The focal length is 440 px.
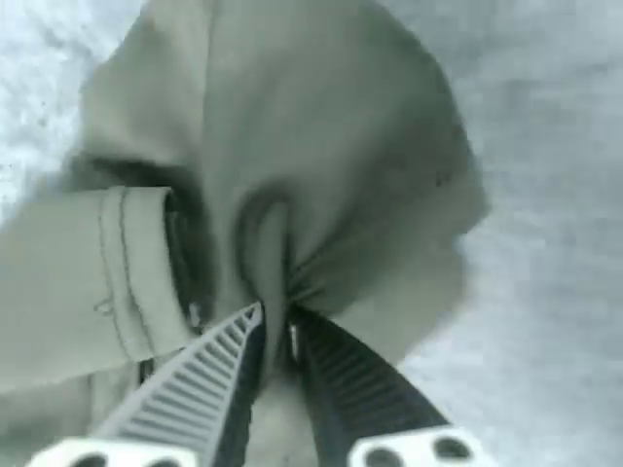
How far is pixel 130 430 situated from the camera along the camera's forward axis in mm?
82

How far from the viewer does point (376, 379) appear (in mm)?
100

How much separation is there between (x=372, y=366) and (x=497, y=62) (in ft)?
0.305

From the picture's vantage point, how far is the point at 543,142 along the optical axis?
135 mm

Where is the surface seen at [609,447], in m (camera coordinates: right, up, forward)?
(0.132, -0.093, 0.187)

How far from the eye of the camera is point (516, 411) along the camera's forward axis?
7.33 inches

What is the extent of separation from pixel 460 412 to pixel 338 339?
0.105m

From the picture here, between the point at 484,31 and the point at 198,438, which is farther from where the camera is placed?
the point at 484,31

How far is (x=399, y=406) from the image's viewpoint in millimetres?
91

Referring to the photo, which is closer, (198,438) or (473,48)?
(198,438)

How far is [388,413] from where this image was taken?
89mm

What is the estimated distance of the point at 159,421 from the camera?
0.278ft

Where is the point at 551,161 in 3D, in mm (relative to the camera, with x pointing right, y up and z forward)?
(77, 22, 137)

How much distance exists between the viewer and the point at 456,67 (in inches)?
5.26

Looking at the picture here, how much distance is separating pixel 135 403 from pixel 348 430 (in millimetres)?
42

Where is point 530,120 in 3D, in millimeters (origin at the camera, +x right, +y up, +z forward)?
(68, 33, 133)

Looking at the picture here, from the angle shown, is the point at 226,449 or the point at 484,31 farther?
the point at 484,31

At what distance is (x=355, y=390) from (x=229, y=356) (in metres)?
0.030

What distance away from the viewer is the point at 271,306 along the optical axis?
0.442 ft

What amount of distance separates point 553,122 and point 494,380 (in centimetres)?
10.7

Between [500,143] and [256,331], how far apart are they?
93 millimetres
